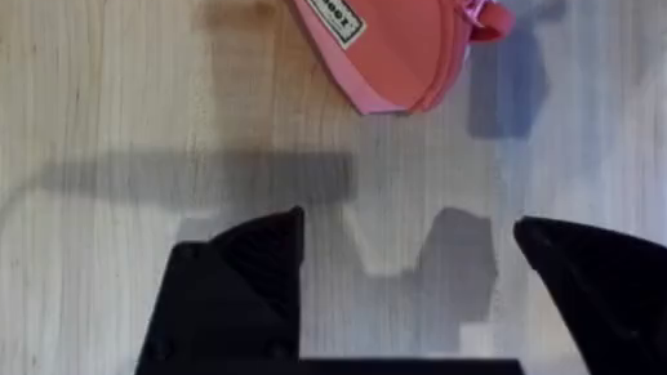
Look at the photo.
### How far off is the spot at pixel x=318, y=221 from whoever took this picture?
26.4 cm.

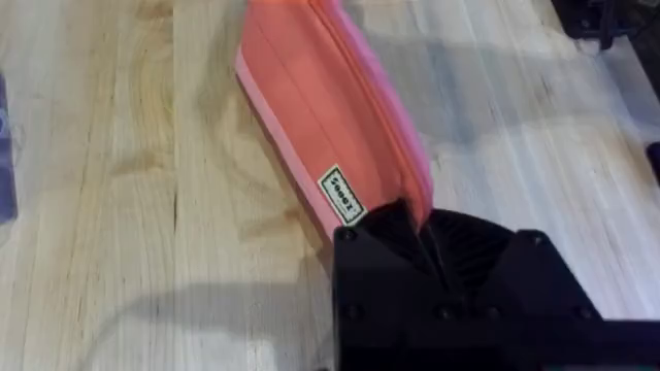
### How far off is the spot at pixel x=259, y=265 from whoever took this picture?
26.9 cm.

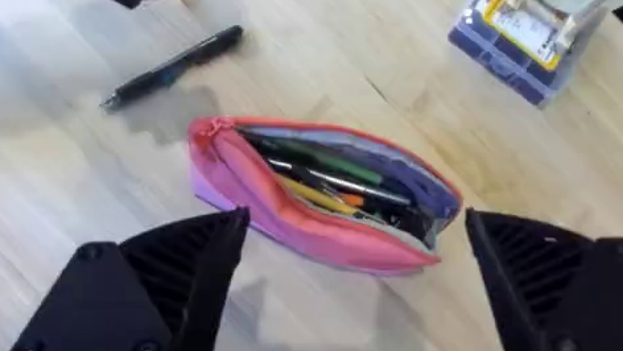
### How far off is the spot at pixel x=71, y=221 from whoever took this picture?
41.2 cm.

